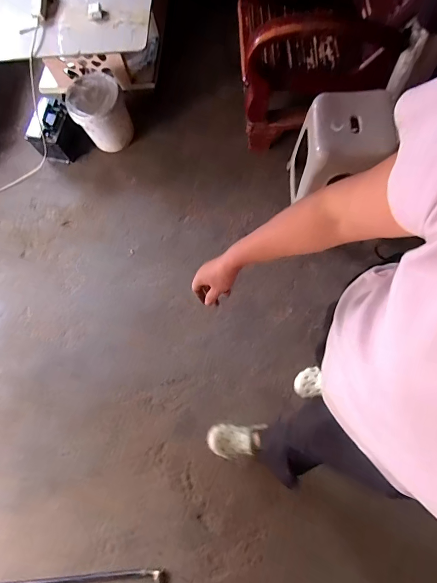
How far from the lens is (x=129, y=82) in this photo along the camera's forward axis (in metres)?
1.626

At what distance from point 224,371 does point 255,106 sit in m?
1.096

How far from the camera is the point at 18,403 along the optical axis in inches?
55.81

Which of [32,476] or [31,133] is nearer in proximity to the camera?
[32,476]

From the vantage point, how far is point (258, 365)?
55.68 inches

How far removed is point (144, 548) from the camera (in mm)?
1279

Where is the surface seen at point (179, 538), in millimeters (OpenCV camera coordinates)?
(-147, 935, 1279)

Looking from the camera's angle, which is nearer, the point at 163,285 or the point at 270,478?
the point at 270,478

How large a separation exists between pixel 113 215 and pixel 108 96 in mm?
530

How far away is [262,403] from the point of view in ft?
4.455

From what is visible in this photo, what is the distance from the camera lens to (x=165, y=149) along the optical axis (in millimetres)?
1590

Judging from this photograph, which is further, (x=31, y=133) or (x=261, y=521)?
(x=31, y=133)

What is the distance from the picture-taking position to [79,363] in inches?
55.80

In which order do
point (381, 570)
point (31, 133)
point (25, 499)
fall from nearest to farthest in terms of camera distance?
point (381, 570) → point (25, 499) → point (31, 133)

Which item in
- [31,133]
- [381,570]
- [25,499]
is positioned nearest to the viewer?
[381,570]

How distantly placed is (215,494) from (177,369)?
0.498 m

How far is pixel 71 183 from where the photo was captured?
167.5 centimetres

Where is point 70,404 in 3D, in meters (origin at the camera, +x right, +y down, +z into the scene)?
(-0.619, 0.472, 1.414)

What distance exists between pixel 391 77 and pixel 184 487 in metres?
1.754

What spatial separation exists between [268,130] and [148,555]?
1.768 m

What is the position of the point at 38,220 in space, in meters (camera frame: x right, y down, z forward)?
(-0.859, -0.337, 1.614)

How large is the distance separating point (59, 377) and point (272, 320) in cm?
93.4

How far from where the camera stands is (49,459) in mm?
1387
